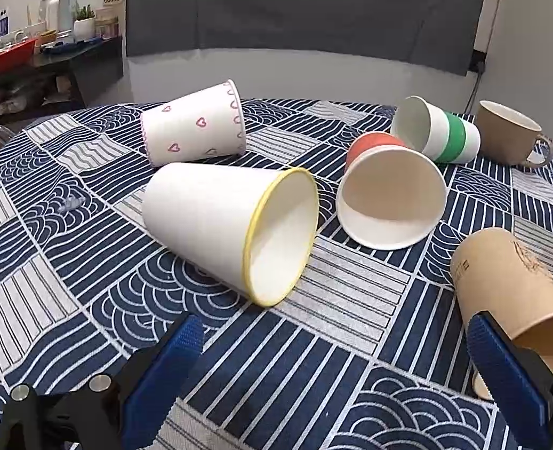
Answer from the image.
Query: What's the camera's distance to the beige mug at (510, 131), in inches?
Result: 13.0 inches
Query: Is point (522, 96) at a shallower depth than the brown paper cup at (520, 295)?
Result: No
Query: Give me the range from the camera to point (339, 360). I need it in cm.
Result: 15.8 centimeters
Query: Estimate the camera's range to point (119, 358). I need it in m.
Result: 0.150 meters
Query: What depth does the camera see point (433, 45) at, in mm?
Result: 906 millimeters
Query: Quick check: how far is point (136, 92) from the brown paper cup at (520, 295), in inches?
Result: 43.0 inches
